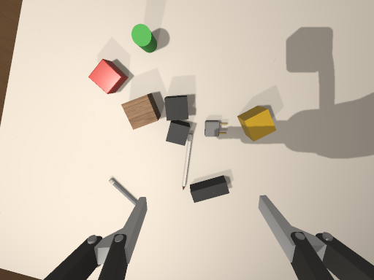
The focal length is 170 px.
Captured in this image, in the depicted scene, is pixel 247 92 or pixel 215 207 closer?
pixel 247 92

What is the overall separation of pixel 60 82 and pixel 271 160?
45.2 cm

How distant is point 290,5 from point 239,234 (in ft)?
1.636

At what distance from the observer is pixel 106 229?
43.4 cm

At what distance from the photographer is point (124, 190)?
392mm

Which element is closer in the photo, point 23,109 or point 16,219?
point 23,109

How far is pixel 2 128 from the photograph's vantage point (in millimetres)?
346

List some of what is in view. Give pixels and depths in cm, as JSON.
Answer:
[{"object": "cube", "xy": [142, 111], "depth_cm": 29.5}, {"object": "block", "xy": [178, 132], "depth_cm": 31.9}, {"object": "plug", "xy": [213, 128], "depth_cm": 34.1}, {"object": "cylinder", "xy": [144, 38], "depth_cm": 24.8}, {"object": "pencil", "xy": [187, 159], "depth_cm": 36.9}]

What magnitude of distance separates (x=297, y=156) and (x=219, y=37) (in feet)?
0.967

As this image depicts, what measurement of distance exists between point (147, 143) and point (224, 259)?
388mm

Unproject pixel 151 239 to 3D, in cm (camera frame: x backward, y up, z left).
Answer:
(-44.7, -25.4, 9.1)

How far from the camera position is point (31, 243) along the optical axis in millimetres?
441

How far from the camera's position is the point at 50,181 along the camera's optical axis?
38.7 centimetres

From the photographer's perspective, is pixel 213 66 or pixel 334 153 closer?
pixel 213 66

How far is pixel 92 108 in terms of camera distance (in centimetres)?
33.8

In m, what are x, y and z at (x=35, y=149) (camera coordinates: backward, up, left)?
(-0.362, -0.021, 0.315)

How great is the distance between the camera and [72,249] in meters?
0.452

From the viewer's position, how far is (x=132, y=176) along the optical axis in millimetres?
388
